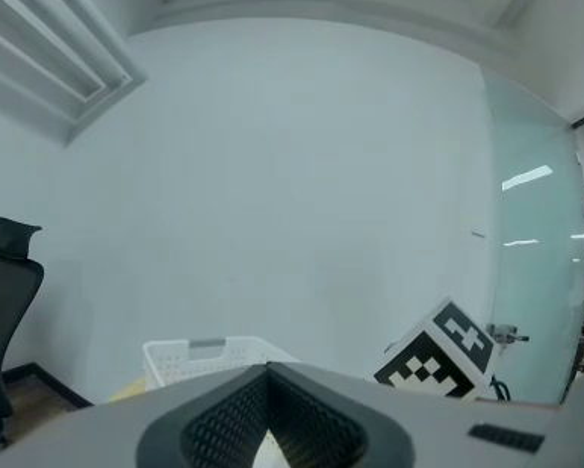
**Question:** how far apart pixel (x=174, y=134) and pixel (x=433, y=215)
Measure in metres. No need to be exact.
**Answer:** 1.26

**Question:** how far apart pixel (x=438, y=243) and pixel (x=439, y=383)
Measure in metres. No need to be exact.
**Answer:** 0.96

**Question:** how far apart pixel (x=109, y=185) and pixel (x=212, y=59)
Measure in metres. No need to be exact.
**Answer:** 0.89

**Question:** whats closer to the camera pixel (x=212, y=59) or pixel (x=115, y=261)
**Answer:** pixel (x=115, y=261)

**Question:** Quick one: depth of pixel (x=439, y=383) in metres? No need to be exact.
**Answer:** 0.12

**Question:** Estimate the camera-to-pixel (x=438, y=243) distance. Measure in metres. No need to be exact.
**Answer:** 0.92

